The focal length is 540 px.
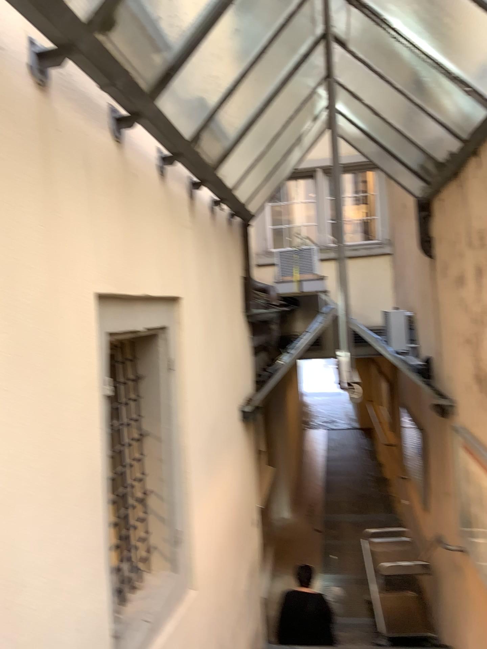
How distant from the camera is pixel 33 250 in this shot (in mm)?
1593

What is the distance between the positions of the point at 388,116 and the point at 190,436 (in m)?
2.45

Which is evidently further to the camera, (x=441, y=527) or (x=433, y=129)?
(x=441, y=527)

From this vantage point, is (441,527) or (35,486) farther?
(441,527)

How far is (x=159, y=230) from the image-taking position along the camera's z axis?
110 inches

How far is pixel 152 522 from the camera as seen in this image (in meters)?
2.98

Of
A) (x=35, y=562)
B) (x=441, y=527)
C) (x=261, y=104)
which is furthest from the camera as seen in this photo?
(x=441, y=527)

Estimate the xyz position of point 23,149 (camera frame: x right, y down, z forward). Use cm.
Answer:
(-64, -50, 157)

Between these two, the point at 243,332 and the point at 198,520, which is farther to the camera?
the point at 243,332

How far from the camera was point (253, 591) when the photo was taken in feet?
16.4

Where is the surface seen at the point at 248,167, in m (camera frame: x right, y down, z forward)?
(0.03, -1.15, 4.02)

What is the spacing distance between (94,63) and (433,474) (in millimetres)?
4219

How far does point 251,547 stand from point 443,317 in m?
2.69

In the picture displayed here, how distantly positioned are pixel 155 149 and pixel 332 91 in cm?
163

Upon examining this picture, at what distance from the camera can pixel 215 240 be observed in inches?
161

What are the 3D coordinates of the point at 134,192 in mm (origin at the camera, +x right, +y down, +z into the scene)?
(-500, -591, 2459)

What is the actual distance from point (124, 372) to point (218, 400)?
122 centimetres

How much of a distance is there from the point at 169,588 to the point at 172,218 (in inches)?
79.3

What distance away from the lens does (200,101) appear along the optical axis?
8.49ft

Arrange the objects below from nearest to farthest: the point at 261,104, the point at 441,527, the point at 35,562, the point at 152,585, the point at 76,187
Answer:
the point at 35,562 < the point at 76,187 < the point at 152,585 < the point at 261,104 < the point at 441,527

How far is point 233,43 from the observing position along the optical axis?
96.9 inches

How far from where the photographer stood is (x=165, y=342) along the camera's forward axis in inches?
118

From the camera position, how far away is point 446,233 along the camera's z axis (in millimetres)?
4195
